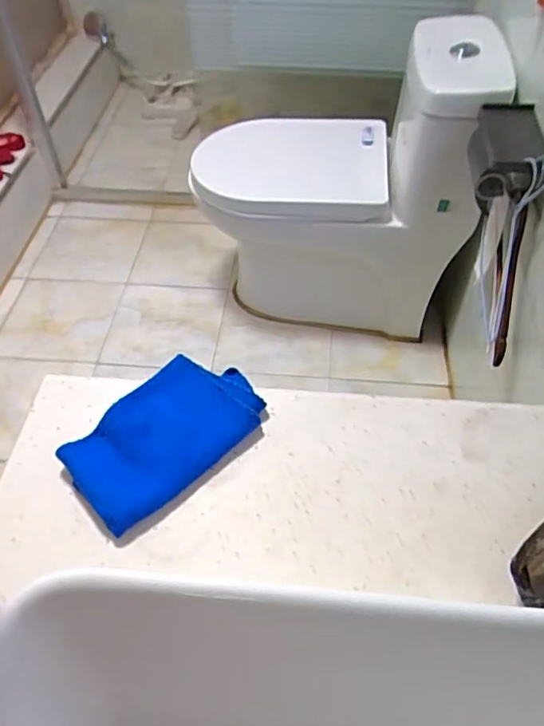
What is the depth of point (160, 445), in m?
0.45
